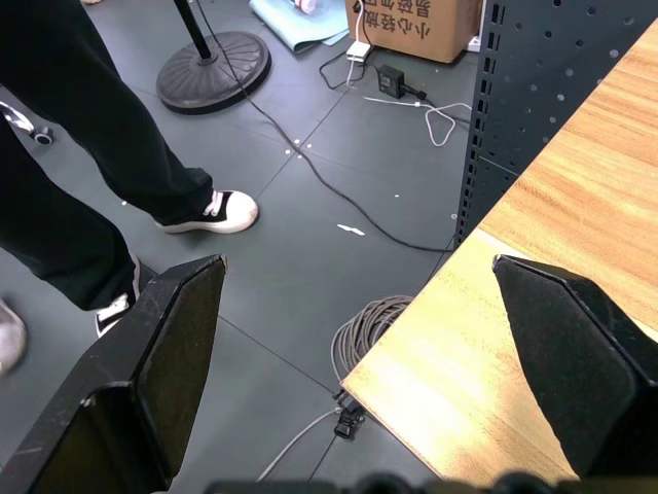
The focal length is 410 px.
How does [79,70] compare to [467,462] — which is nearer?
[467,462]

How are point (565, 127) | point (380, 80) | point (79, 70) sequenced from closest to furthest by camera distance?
point (565, 127), point (79, 70), point (380, 80)

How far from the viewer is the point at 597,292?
0.075m

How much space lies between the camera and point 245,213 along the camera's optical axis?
1.103 metres

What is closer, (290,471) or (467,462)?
(467,462)

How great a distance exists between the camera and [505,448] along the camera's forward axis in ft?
0.558

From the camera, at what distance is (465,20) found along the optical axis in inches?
47.89

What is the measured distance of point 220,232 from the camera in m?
1.132

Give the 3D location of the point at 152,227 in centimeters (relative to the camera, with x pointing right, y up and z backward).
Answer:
(-52.7, 6.1, -121.0)

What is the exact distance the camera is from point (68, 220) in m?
0.766

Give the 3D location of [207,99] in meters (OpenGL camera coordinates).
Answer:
(-0.433, 0.529, -1.436)

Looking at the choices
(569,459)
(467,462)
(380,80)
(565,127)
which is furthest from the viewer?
(380,80)

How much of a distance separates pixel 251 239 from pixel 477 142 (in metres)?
0.676

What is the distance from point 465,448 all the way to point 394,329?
0.063m

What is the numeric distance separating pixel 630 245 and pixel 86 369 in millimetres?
248

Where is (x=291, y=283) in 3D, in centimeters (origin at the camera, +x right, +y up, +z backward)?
(-9.3, -8.7, -100.1)

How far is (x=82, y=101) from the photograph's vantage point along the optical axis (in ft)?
2.252

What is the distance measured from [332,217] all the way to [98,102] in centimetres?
59.0

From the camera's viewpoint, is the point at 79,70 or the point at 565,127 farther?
the point at 79,70

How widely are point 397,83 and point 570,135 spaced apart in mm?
1083

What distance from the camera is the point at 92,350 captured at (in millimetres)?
66

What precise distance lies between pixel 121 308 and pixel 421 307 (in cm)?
93.5

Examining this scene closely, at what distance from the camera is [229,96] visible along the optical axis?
4.655 ft
